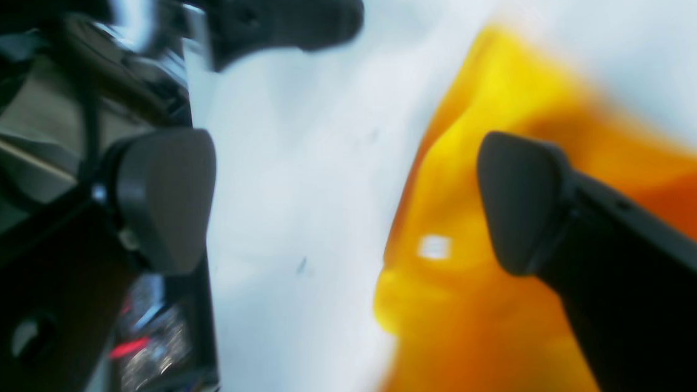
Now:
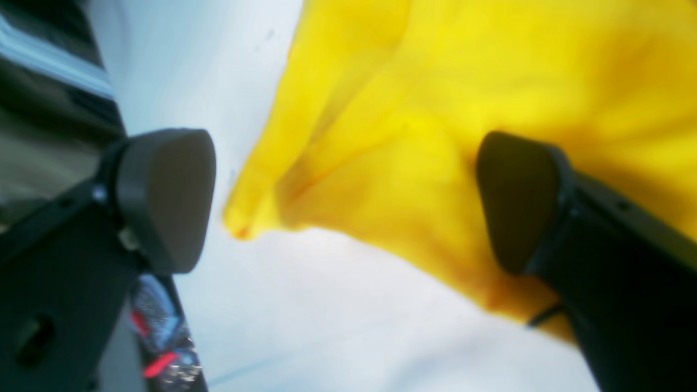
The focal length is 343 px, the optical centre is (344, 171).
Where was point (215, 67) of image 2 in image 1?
[307, 148]
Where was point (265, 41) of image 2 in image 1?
[365, 148]
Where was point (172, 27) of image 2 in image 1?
[268, 81]
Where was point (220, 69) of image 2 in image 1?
[312, 153]
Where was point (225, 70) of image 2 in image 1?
[317, 157]
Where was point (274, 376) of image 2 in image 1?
out of view
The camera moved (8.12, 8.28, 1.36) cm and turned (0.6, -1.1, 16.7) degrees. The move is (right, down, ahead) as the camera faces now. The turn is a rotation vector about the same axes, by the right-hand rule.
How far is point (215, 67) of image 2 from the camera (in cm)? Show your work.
In image 1: (307, 148)
Lens distortion: small
Corrected for the turn = (307, 148) rotated by (-0.6, 1.1, -16.7) degrees = (309, 162)
Parallax in y = 162 − 67 = 95 px
Pixels from centre = 162 − 171 = -9 px
Depth = (focal length × move down − pixels from centre × move ahead) ÷ parallax = (343 × 8.28 − (-9) × 1.36) ÷ 95 = (2840.04 − (-12.24)) ÷ 95 = 2852.28 ÷ 95 = 30.0 cm
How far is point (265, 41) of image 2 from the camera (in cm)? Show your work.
In image 1: (365, 148)
Lens distortion: small
Corrected for the turn = (365, 148) rotated by (-0.6, 1.1, -16.7) degrees = (365, 146)
Parallax in y = 146 − 41 = 105 px
Pixels from centre = 146 − 171 = -25 px
Depth = (focal length × move down − pixels from centre × move ahead) ÷ parallax = (343 × 8.28 − (-25) × 1.36) ÷ 105 = (2840.04 − (-34)) ÷ 105 = 2874.04 ÷ 105 = 27.4 cm
